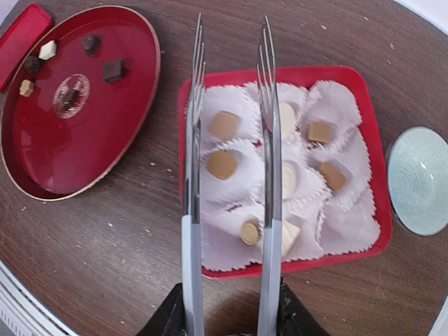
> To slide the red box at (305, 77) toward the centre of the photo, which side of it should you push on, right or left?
right
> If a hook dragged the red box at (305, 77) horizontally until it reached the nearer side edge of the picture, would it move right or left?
right
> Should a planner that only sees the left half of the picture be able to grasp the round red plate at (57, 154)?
yes
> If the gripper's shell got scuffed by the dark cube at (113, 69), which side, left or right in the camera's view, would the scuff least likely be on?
right
